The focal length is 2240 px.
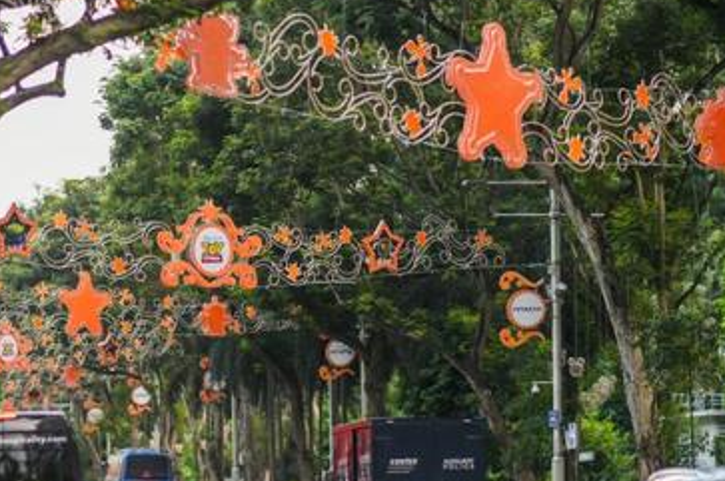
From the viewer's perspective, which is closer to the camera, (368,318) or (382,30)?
(382,30)

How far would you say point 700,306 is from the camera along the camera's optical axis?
160 ft

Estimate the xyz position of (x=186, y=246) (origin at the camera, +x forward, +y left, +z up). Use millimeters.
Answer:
(43229, 3391, -116)

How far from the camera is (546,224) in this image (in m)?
58.4

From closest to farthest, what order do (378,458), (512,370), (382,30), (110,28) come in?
(110,28), (378,458), (382,30), (512,370)

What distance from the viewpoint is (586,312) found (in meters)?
59.0

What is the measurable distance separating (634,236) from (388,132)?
1216 centimetres

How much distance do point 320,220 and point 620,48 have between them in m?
14.0

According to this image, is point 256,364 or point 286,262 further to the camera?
point 256,364

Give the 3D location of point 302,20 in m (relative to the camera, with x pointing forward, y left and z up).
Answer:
(30.43, 0.81, 2.97)

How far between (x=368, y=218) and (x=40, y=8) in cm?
3548

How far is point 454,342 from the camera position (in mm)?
60232

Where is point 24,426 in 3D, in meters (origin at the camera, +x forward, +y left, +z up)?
(26.26, 3.96, -2.18)

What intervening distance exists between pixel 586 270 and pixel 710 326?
570 cm

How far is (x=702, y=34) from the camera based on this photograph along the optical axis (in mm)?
43182

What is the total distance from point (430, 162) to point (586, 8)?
5.82 metres

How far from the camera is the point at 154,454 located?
75461 mm

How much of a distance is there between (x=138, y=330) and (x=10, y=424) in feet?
144

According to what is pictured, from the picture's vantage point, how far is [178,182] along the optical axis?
218ft

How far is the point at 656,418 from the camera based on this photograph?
43.3 m

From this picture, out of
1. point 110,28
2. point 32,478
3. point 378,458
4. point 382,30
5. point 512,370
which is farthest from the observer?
point 512,370

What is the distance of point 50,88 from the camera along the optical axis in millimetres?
19117
